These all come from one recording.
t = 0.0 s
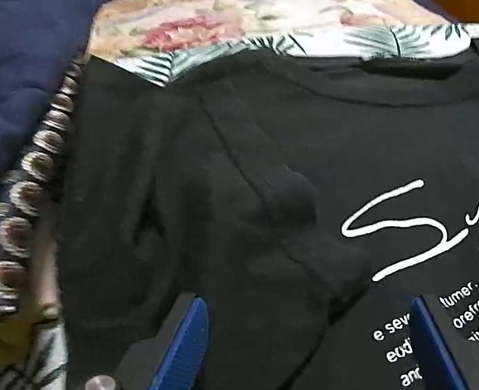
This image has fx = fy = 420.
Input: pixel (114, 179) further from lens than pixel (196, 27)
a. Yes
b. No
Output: b
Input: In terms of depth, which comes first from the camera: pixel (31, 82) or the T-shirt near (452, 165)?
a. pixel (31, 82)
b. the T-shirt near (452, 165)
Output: a
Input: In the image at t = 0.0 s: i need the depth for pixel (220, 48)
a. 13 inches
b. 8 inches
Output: a
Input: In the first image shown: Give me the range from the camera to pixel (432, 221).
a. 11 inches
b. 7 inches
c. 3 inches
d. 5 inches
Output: b
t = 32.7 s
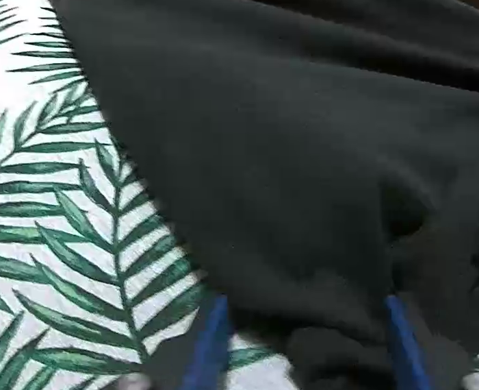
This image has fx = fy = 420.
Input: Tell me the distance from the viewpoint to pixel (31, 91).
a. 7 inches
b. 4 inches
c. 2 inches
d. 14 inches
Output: a
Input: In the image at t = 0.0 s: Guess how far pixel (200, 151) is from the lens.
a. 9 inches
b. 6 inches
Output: a
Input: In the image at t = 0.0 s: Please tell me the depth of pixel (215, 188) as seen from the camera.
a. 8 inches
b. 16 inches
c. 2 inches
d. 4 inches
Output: a
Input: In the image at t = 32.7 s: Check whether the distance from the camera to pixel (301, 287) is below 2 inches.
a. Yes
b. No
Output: b
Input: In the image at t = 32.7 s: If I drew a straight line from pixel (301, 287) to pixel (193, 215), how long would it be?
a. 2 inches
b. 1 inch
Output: a
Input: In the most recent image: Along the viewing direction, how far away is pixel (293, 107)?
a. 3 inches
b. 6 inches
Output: b
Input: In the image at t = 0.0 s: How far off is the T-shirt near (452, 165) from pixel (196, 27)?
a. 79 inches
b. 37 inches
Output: b
